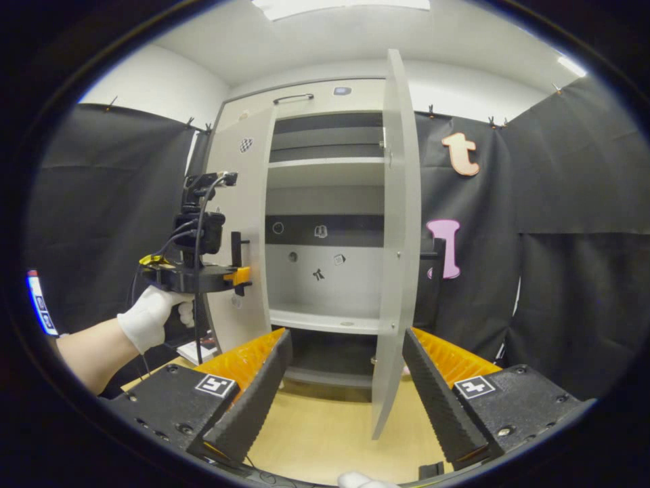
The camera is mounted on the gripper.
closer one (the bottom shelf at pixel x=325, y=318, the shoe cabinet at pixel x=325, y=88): shoe cabinet
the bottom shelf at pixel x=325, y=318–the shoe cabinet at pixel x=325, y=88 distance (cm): 75.2
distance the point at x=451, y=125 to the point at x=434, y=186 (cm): 44.2
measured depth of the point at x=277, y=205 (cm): 82.5
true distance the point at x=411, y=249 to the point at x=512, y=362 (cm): 127.1
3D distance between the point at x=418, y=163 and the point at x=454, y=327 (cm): 105.4
